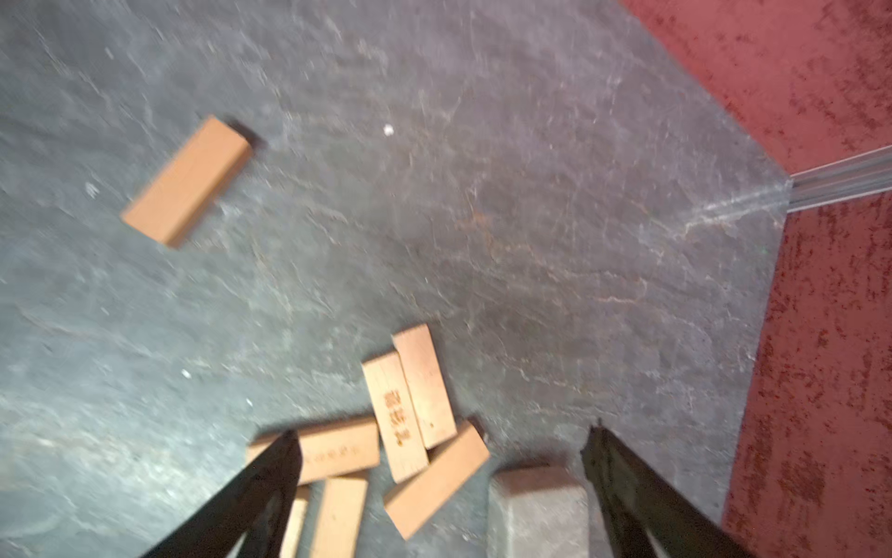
[request] Find the depth of the block at (413, 343).
[reply] Close to 0.219m.
[request] Is the block at (413, 343) rightward of where the gripper currently is? Yes or no?
[reply] No
